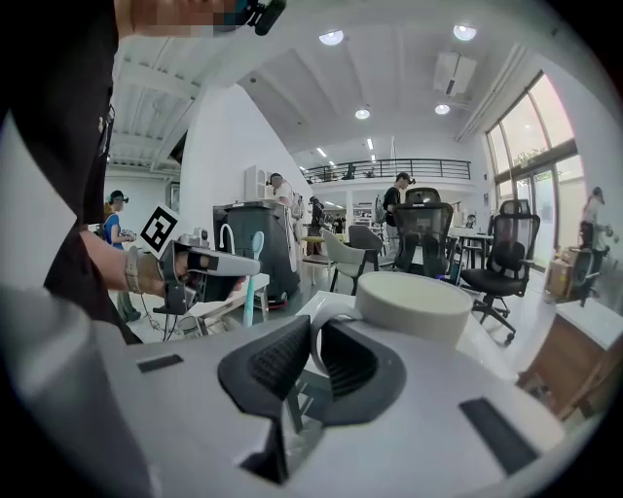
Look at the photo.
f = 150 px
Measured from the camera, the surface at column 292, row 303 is 1.46 metres away.
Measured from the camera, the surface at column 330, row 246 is 1.20 metres away.
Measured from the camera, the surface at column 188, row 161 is 1.40 metres away.
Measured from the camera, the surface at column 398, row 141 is 4.93 metres away.
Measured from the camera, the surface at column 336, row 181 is 5.98 metres away.
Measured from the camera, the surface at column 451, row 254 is 1.13 metres away.
